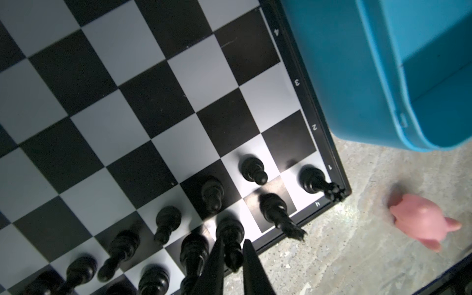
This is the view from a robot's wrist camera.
Prompt: Which half of the photo would you search to find the black pawn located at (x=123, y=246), right or left?
Response: left

Prompt: Which vertical line of a 3x3 composition grid lies farther from the black pawn: left or right?
Response: right

